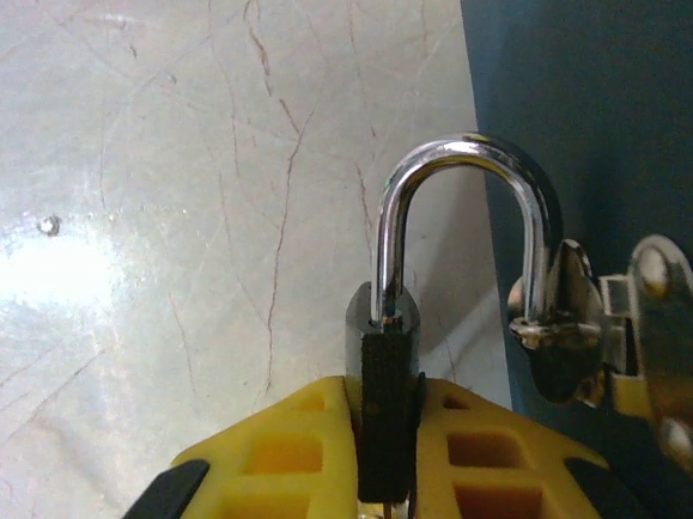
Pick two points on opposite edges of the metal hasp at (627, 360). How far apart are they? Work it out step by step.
True span ≈ 2.9 cm
Endpoints: (577, 244), (669, 457)
Span in the image = √((669 − 577)² + (457 − 244)²) = 232 px
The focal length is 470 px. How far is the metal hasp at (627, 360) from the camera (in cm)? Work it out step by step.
Depth = focal length × true span ÷ span in the image = 470 × 2.9 ÷ 232 = 5.9 cm
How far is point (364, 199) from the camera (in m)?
0.111
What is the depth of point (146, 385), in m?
0.105
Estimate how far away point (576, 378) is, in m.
0.069
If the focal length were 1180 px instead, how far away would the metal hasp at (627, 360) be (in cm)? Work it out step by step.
Depth = focal length × true span ÷ span in the image = 1180 × 2.9 ÷ 232 = 14.8 cm
